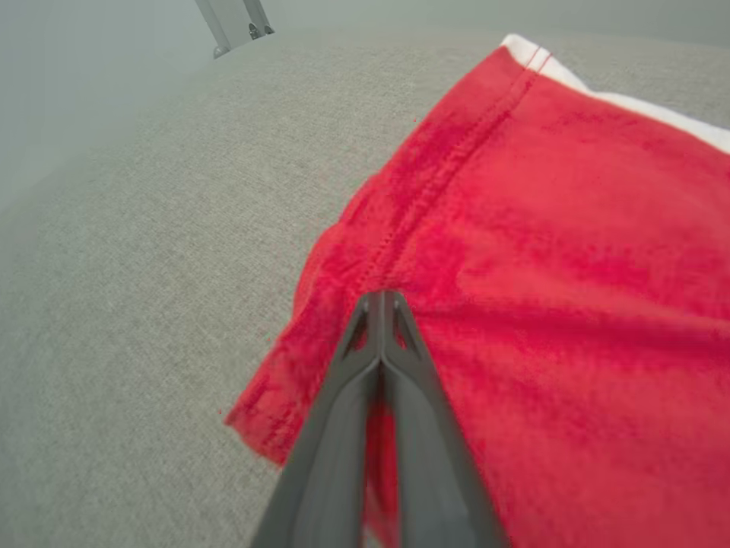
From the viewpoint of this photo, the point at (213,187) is 9.4 inches away.
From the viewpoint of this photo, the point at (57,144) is 26.9 inches away.
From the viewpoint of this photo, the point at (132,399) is 6.4 inches away.
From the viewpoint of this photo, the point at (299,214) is 7.8 inches away.
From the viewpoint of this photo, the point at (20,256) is 10.9 inches away.
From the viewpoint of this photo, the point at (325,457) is 2.4 inches away.
